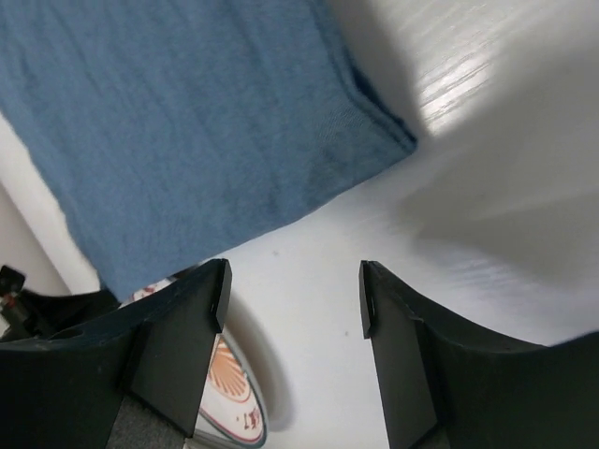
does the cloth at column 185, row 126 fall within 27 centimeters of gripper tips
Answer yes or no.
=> Yes.
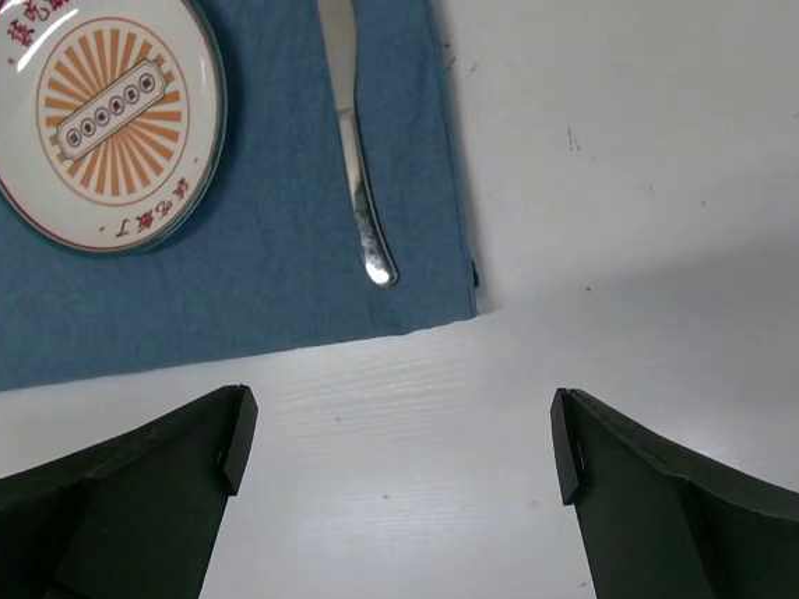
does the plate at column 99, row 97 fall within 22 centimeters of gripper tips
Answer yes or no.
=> No.
